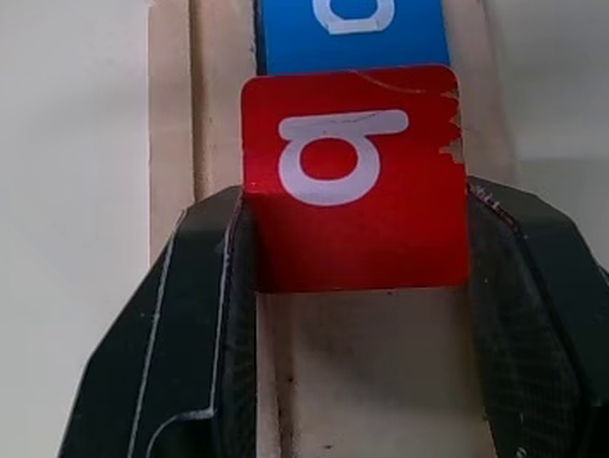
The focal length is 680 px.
Is point (x=465, y=445) farther from the camera than point (x=150, y=379)? Answer yes or no. -> Yes.
Is point (x=167, y=107) farther from the camera than point (x=406, y=209)? Answer yes or no. -> Yes.
Is point (x=317, y=49) farther from the camera than point (x=518, y=408)? Answer yes or no. -> Yes.
Estimate depth: point (x=326, y=281). -> Roughly 3.8 in.
Between point (x=317, y=49) and point (x=465, y=445), what's the distance? -> Roughly 2.7 in.
